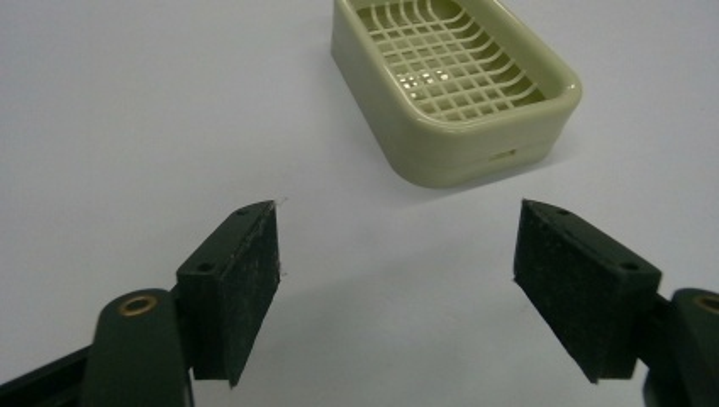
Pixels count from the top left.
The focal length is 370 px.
Please identify which of the surface at (309, 22) and the surface at (519, 292) is nearest the camera.
a: the surface at (519, 292)
b: the surface at (309, 22)
a: the surface at (519, 292)
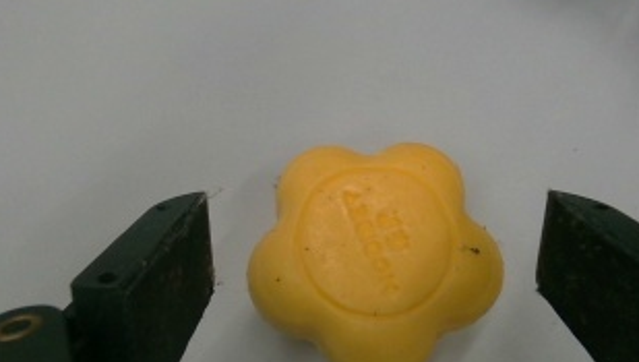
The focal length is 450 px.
Please identify which of the surface at (46, 160) and the surface at (69, 21) is nearest the camera.
a: the surface at (69, 21)
b: the surface at (46, 160)
b: the surface at (46, 160)
